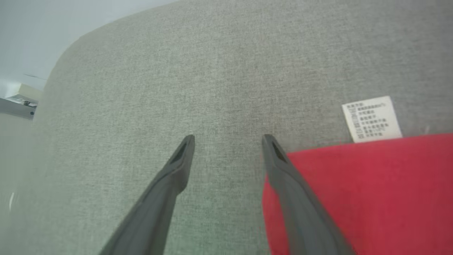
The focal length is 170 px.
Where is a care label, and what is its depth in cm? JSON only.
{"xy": [371, 118], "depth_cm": 9.7}
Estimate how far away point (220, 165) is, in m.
0.113
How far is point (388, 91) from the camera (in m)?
0.099
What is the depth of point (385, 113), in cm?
9.6
